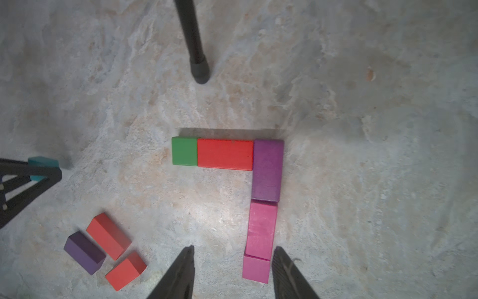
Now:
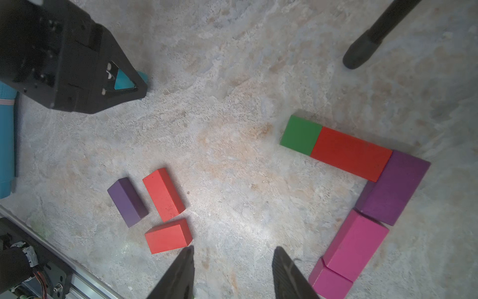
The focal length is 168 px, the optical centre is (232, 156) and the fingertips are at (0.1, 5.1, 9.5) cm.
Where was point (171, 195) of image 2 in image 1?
[113, 235]
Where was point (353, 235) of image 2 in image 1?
[253, 220]
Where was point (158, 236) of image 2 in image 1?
[116, 274]
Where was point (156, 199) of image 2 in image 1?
[102, 243]
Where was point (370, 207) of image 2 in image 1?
[256, 192]
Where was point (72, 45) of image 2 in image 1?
out of view
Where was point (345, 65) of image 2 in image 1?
[198, 82]
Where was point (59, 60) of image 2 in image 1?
out of view
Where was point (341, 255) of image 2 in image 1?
[253, 240]
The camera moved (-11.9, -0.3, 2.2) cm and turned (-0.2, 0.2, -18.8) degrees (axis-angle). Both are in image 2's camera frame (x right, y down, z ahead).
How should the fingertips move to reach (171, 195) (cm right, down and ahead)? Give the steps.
Same point in image 1: (113, 235)
Lens distortion: small
With the camera's turn undone = (113, 235) rotated by (0.2, -0.2, 18.8) degrees = (93, 192)
Disparity in x = 93 − 171 = -78 px
Pixels from centre = 93 − 232 = -139 px
Depth = (focal length × move right − pixels from centre × move ahead) ÷ disparity = (168 × (-11.9) − (-139) × 2.2) ÷ (-78) = (-1999.2 − (-305.8)) ÷ (-78) = -1693.4 ÷ (-78) = 21.7 cm
Right of the camera ≈ -7.9 cm
Down from the camera ≈ 4.7 cm
Offset = (right, down, depth) − fingertips = (-7.9, 4.7, 21.7) − (0.1, 5.1, 9.5) = (-8.0, -0.4, 12.2) cm
Between the fingers? no
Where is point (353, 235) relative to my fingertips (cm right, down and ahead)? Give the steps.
Same point in image 1: (253, 220)
Lens distortion: small
With the camera's turn undone = (253, 220) rotated by (0.2, -0.2, 18.8) degrees = (231, 223)
Disparity in x = 231 − 353 = -122 px
Pixels from centre = 231 − 232 = -1 px
Depth = (focal length × move right − pixels from centre × move ahead) ÷ disparity = (168 × (-11.9) − (-1) × 2.2) ÷ (-122) = (-1999.2 − (-2.2)) ÷ (-122) = -1997 ÷ (-122) = 16.4 cm
Right of the camera ≈ 11.9 cm
Down from the camera ≈ 7.2 cm
Offset = (right, down, depth) − fingertips = (11.9, 7.2, 16.4) − (0.1, 5.1, 9.5) = (11.8, 2.1, 6.9) cm
Between the fingers? no
